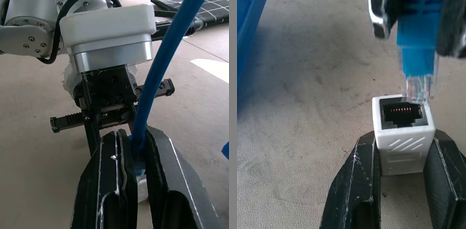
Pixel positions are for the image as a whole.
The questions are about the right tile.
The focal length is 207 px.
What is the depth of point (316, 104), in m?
0.11
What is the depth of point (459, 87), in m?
0.12
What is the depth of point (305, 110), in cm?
10.9
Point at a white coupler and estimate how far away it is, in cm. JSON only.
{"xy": [402, 132], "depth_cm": 7.1}
